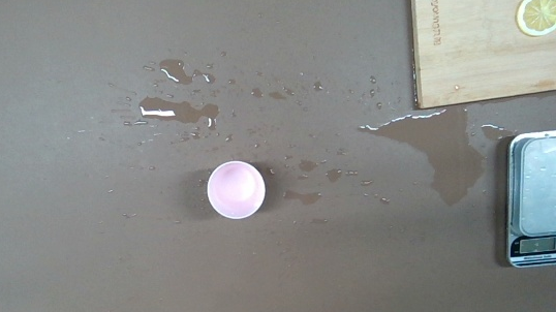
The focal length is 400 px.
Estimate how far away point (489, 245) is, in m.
0.62
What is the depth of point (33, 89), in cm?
59.1
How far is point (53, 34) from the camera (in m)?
0.58
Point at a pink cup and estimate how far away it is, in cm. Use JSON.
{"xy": [236, 189], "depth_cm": 58.3}
